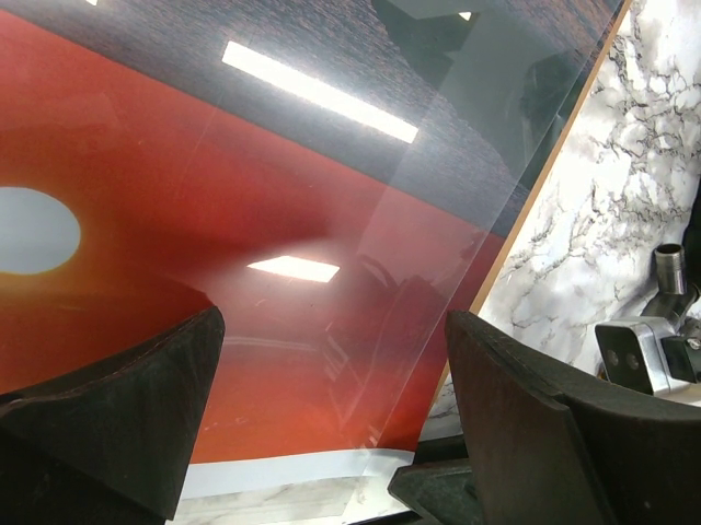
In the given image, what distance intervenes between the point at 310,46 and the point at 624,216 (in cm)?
26.8

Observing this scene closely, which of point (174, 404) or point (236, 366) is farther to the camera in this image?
point (236, 366)

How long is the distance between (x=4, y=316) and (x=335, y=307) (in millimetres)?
110

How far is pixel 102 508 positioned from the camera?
79 mm

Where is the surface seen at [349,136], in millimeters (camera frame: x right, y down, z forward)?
(-1, -47, 154)

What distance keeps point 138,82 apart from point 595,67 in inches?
8.53

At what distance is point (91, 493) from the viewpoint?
75 mm

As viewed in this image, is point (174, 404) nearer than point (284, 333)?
Yes

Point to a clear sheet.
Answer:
(438,218)

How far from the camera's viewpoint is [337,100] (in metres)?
0.147

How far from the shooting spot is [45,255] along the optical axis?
117 mm

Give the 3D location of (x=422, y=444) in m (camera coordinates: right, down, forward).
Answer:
(0.041, 0.105, 0.253)

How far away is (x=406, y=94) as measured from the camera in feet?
0.528

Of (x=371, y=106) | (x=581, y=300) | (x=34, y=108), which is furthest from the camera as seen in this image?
(x=581, y=300)

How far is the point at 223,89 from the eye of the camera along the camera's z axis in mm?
126

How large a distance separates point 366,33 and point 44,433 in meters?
0.140

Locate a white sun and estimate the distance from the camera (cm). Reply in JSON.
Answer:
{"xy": [27, 231], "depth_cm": 11.3}

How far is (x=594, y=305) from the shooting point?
1.083 ft

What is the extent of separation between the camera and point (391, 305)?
0.201 meters
